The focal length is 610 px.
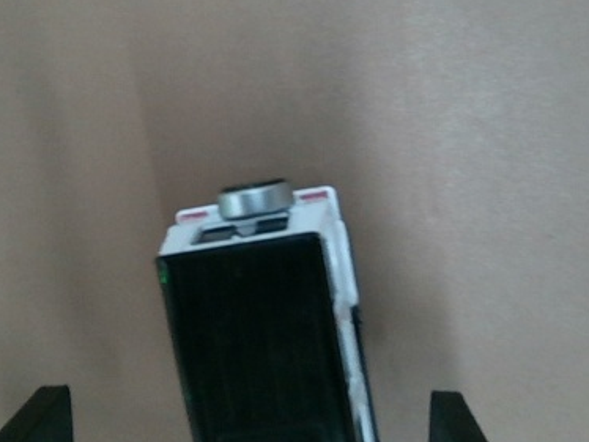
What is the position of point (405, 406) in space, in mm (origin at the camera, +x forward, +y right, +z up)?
(208, 37, -62)

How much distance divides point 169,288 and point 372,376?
8.7 cm

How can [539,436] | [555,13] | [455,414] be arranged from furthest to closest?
[539,436] → [555,13] → [455,414]

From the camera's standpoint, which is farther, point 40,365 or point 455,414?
point 40,365

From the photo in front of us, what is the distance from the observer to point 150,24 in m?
0.20

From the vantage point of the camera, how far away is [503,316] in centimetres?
20.1

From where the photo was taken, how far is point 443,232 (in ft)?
0.65

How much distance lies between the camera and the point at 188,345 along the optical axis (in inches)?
6.03

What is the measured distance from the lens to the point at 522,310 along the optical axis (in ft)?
0.66

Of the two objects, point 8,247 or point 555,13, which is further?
point 8,247

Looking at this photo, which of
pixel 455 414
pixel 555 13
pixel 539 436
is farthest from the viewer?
pixel 539 436

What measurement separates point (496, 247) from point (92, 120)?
0.14 metres

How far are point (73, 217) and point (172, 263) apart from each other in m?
0.07

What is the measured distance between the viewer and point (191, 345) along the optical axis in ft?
0.50

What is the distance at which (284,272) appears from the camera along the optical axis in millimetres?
148

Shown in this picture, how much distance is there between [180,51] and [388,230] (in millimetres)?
89

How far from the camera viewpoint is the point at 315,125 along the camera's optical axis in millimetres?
196

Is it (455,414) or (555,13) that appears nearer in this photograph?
(455,414)

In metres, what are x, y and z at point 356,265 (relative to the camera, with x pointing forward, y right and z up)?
(0.202, 0.020, -0.014)

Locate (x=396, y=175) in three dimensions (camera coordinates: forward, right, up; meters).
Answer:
(0.197, 0.033, 0.015)

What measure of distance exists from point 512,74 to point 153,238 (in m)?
0.13

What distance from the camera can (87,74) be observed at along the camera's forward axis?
198 mm

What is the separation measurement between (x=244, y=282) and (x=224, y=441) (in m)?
0.04
